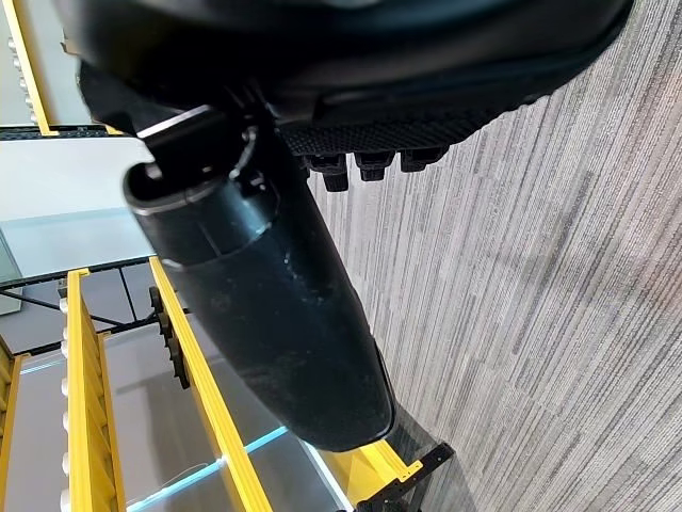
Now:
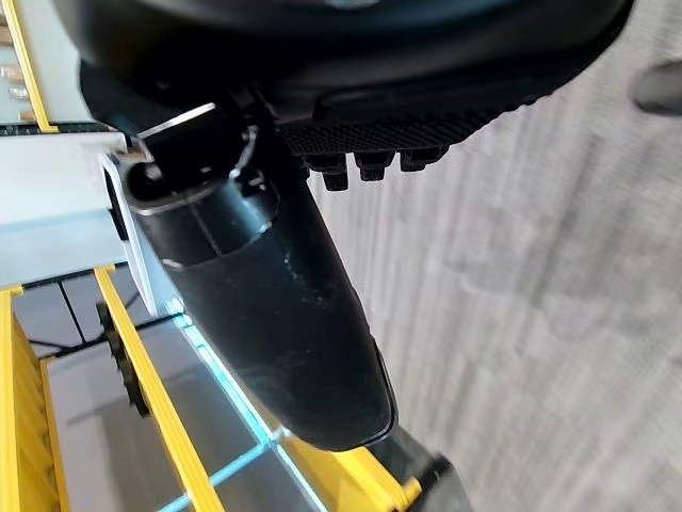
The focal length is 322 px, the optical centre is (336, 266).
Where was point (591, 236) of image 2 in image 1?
[580, 254]
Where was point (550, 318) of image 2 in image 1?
[545, 324]
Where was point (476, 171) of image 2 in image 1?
[486, 191]
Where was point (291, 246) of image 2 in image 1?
on the gripper
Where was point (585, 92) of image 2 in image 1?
[578, 131]
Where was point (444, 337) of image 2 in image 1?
[453, 336]
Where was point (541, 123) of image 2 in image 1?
[541, 154]
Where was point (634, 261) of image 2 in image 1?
[615, 278]
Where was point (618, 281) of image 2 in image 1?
[601, 294]
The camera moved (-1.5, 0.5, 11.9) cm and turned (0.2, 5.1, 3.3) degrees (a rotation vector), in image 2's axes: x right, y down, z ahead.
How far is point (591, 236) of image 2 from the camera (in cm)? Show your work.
Match in image 1: (580, 254)
Lens distortion: small
With the camera's turn undone = (580, 254) rotated by (-0.2, -5.1, -3.3) degrees = (537, 243)
Shift in x = 537 − 591 = -54 px
Pixels from centre = 537 − 336 = 201 px
Depth = (focal length × move right − pixels from centre × move ahead) ÷ shift = (322 × (-1.5) − 201 × 11.9) ÷ (-54) = (-483 − 2391.9) ÷ (-54) = -2874.9 ÷ (-54) = 53.2 cm
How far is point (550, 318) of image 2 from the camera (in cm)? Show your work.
Match in image 1: (545, 324)
Lens distortion: small
With the camera's turn undone = (545, 324) rotated by (-0.2, -5.1, -3.3) degrees = (509, 311)
Shift in x = 509 − 550 = -41 px
Pixels from centre = 509 − 336 = 173 px
Depth = (focal length × move right − pixels from centre × move ahead) ÷ shift = (322 × (-1.5) − 173 × 11.9) ÷ (-41) = (-483 − 2058.7) ÷ (-41) = -2541.7 ÷ (-41) = 62.0 cm
